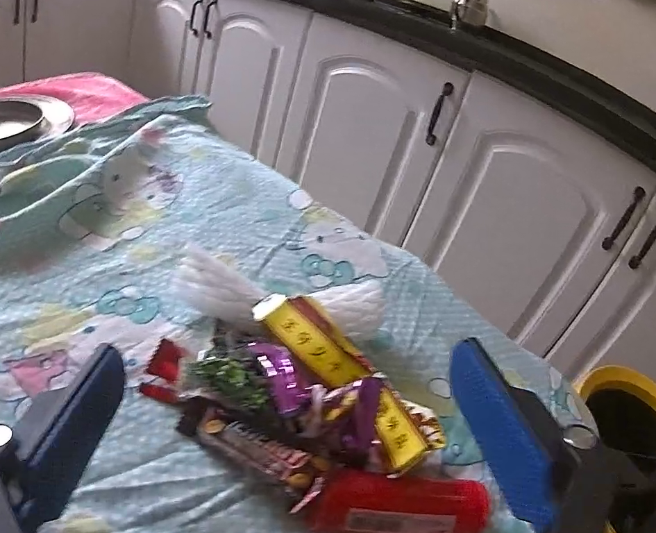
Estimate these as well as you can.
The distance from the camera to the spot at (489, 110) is 0.696 metres.
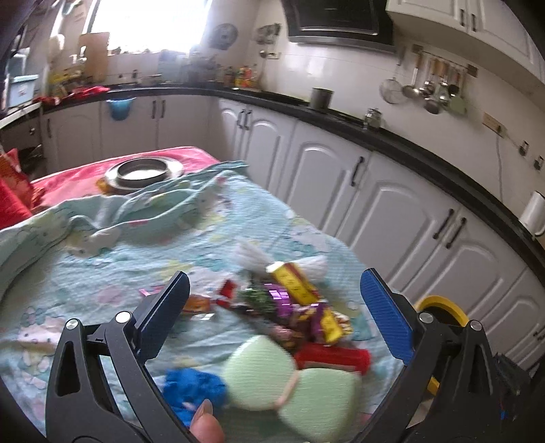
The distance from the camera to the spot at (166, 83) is 1.334 metres.
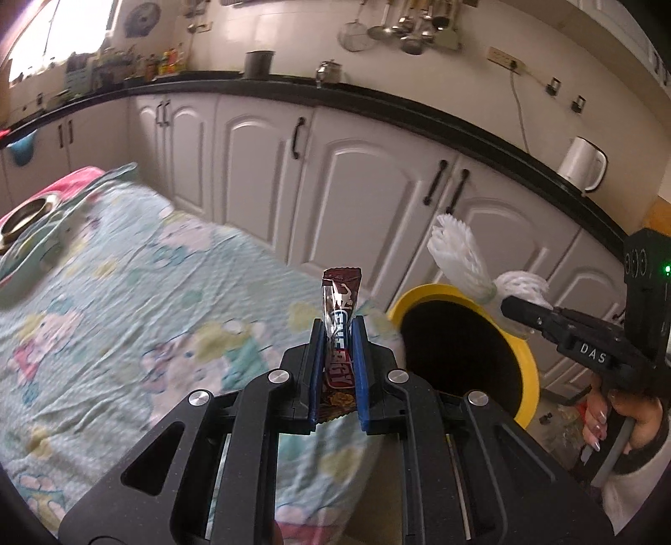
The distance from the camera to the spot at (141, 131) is 0.943 metres.
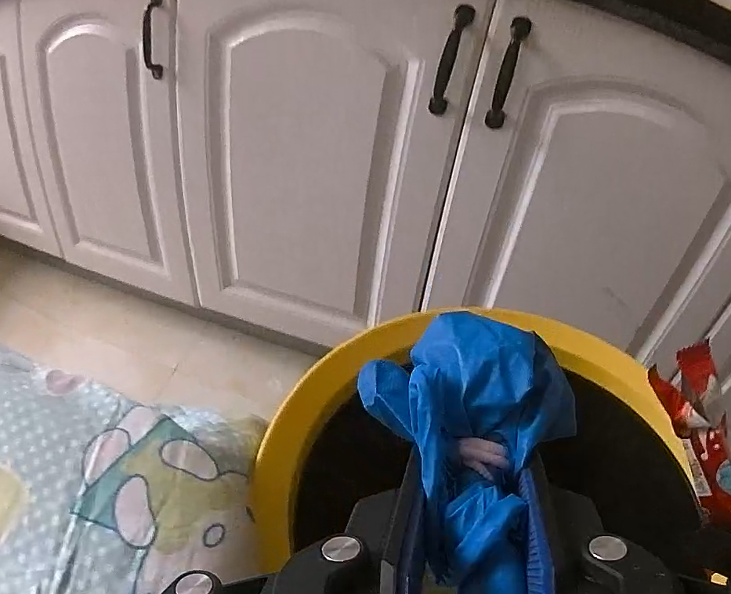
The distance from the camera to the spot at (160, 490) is 0.155 metres.
